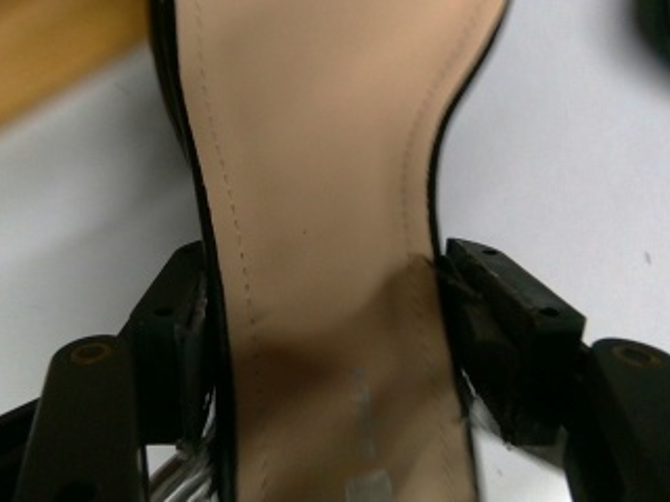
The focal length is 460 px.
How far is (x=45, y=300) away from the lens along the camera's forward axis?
120 mm

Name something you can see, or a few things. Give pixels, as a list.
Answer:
- tan insole (325, 262)

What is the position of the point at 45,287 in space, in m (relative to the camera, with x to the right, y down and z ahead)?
(-0.081, 0.010, 0.120)

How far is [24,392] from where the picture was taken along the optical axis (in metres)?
0.123

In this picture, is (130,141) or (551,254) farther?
(551,254)

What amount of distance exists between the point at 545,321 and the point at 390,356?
27mm

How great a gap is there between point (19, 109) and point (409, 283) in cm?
10.4

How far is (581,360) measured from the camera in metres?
0.071

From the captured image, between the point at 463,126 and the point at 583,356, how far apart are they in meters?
0.082

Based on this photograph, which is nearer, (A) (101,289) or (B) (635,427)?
(B) (635,427)

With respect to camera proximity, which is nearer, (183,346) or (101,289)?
(183,346)

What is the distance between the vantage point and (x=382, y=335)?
3.36 inches

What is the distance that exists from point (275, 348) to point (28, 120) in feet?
0.309

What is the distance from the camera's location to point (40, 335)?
0.398ft

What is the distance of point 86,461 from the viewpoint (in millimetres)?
48

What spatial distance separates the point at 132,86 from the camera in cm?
11.8

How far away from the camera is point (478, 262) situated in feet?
0.287

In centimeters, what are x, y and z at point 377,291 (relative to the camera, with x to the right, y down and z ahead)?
(0.8, 0.8, 8.9)
